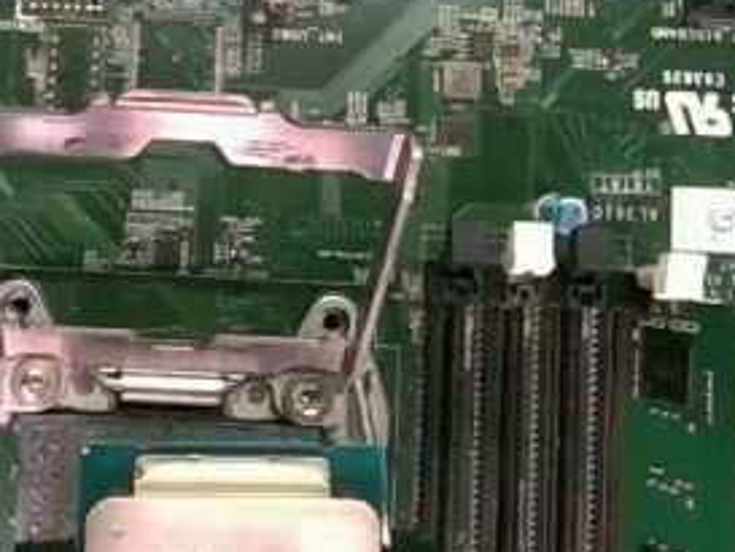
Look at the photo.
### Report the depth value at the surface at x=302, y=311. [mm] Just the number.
191

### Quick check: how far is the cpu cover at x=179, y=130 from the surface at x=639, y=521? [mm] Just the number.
100

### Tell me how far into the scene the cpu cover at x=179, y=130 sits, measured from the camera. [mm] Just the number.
184

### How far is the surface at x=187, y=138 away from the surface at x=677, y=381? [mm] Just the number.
88

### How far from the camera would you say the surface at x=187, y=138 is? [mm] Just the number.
184

